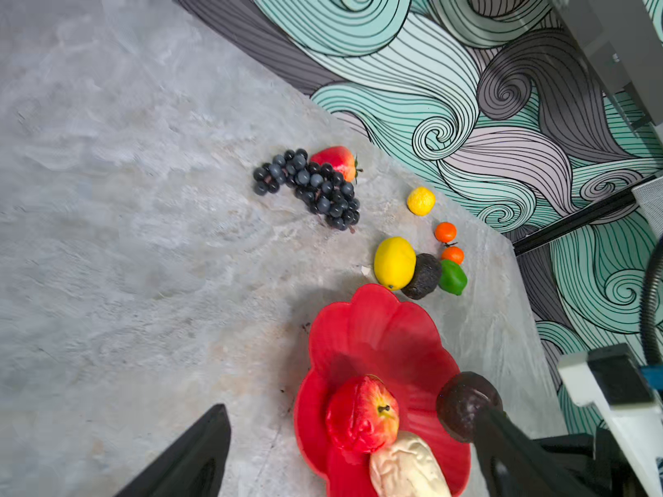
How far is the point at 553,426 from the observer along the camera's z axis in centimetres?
53.6

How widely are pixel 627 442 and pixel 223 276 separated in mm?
363

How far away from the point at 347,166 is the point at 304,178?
9.3cm

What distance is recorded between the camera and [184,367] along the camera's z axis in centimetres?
26.4

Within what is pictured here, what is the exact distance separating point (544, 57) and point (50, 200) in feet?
2.379

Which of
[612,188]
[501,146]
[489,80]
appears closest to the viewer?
[489,80]

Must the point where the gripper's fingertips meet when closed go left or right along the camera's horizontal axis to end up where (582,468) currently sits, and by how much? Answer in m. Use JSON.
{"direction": "right", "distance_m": 0.181}

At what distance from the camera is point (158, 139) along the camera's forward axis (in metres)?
0.350

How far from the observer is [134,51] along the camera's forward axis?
387 millimetres

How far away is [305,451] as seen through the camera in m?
0.238

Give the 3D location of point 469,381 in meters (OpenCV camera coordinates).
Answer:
(0.134, 0.121, 0.259)

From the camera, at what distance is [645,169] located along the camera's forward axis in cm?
61.3

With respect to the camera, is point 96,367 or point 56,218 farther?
point 56,218

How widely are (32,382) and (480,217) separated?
2.945 ft

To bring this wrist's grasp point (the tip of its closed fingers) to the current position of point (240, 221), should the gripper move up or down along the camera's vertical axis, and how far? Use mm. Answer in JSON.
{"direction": "up", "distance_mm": 84}

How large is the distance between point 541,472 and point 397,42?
592 millimetres

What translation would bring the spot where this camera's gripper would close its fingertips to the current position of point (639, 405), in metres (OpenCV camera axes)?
(0.199, 0.045, 0.076)

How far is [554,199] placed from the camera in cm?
71.8

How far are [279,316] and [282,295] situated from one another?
0.082 ft

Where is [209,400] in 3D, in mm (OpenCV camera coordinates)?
(-111, 131, 263)

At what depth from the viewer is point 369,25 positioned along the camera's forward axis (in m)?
0.485

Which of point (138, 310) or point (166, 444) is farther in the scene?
point (138, 310)

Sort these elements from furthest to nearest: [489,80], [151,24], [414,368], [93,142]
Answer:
[489,80]
[151,24]
[414,368]
[93,142]

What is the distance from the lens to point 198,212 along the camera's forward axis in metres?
0.337

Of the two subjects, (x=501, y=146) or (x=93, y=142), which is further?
(x=501, y=146)

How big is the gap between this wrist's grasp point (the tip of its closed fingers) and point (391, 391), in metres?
0.314

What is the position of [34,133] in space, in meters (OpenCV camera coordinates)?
(-0.277, -0.101, 0.286)
